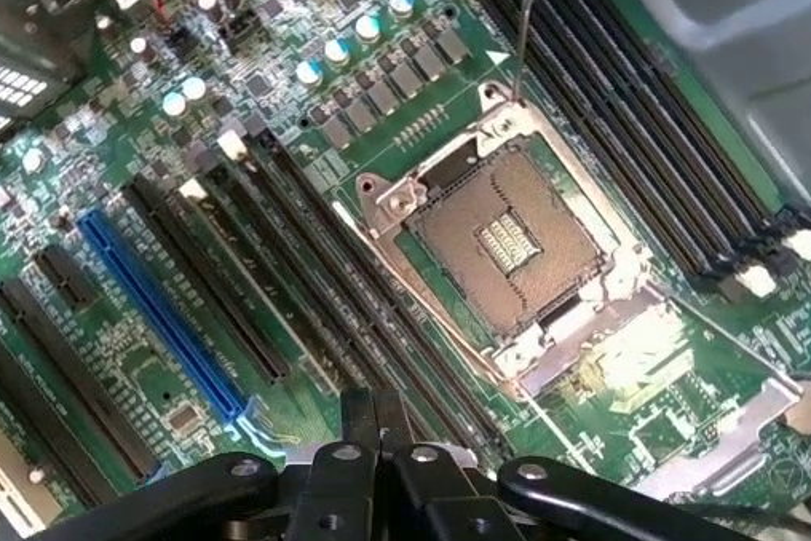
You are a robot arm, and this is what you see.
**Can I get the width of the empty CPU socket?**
About 4.9 centimetres

